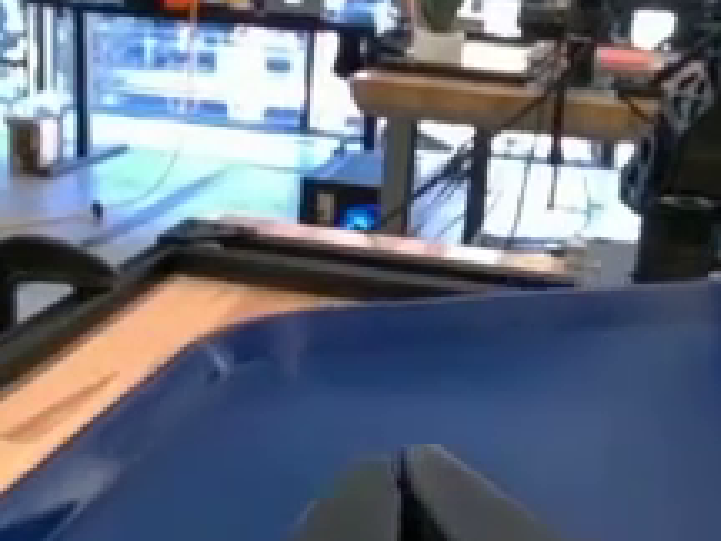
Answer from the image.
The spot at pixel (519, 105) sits 1.97 m from the camera.
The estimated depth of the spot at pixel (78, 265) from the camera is 0.70 m.
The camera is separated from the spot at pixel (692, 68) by 0.72 m.
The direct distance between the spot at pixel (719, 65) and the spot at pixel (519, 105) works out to 1.33 m.
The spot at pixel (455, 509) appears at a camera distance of 0.09 m.
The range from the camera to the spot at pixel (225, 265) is 0.81 m.
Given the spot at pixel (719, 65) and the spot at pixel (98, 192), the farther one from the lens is the spot at pixel (98, 192).
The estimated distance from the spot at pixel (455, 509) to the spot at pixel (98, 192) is 3.78 m.
